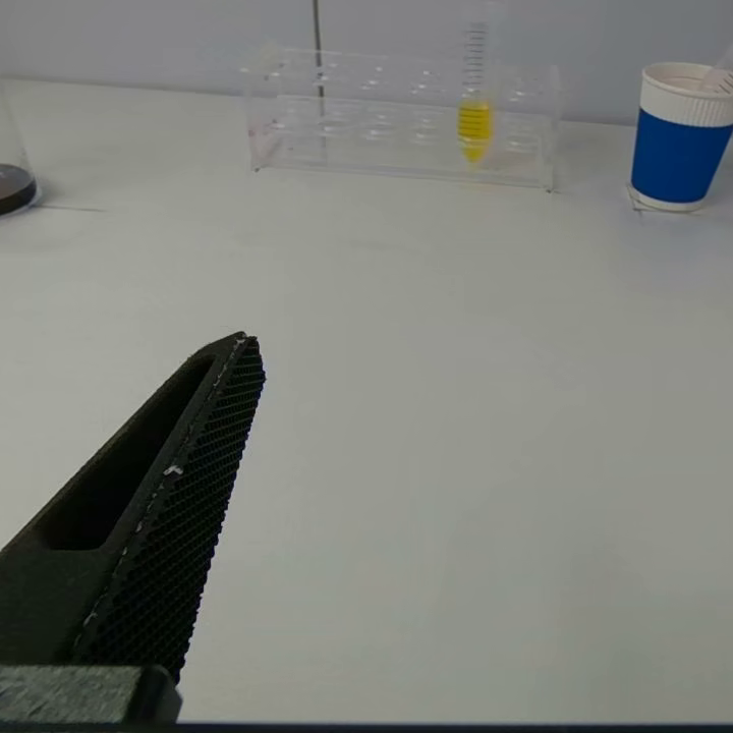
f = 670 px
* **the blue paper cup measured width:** 6.2 centimetres.
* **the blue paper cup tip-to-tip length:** 11.0 centimetres.
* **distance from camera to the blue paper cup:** 45.2 centimetres.
